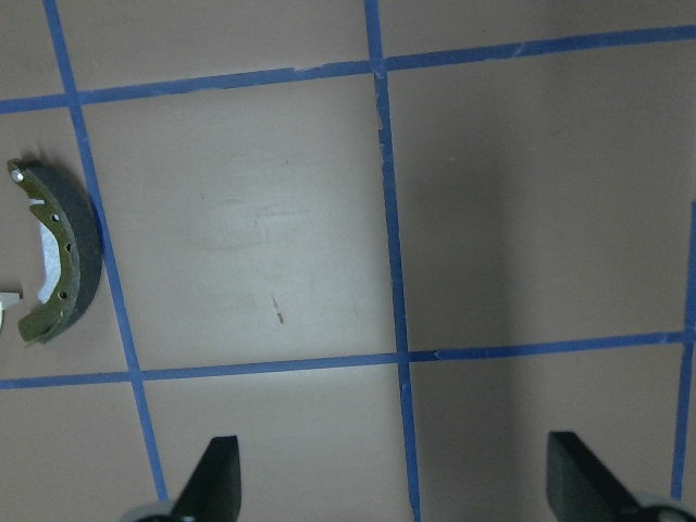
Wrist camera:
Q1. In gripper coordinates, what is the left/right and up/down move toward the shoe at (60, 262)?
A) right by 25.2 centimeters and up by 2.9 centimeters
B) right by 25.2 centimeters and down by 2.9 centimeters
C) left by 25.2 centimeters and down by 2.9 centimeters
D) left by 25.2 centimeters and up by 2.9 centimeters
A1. D)

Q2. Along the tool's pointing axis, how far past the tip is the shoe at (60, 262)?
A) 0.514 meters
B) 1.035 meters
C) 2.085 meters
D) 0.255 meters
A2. D)

